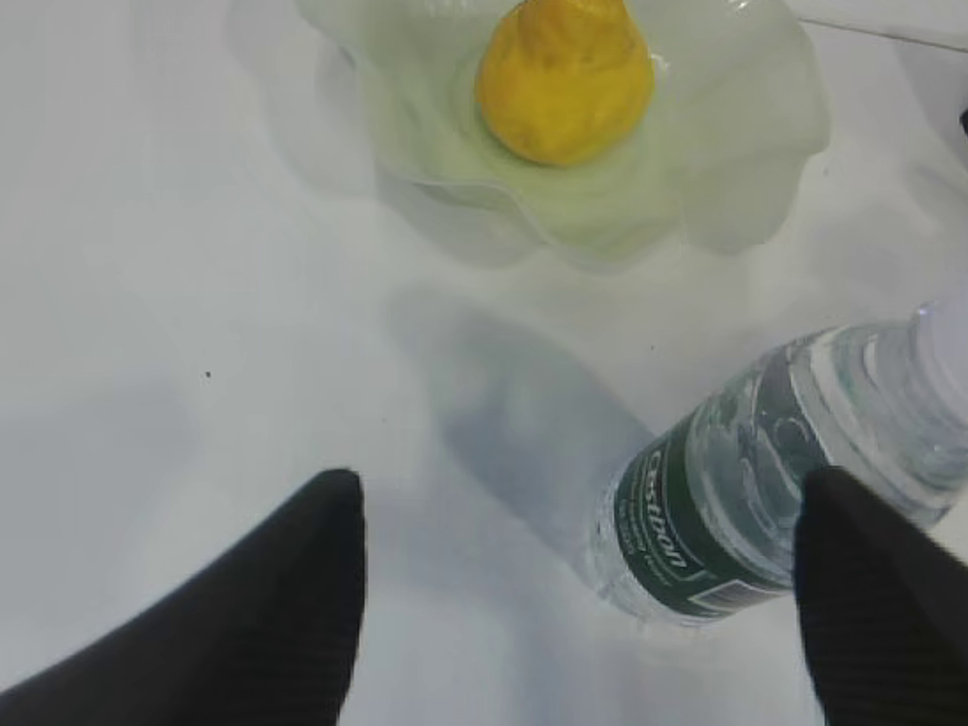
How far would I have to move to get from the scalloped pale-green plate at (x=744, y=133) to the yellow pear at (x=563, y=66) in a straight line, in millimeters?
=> 109 mm or so.
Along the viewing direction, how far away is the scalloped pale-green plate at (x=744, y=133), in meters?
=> Depth: 0.400 m.
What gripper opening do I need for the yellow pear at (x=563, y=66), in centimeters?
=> Close to 7.0 cm.
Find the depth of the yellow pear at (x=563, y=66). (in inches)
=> That's 12.9 in.
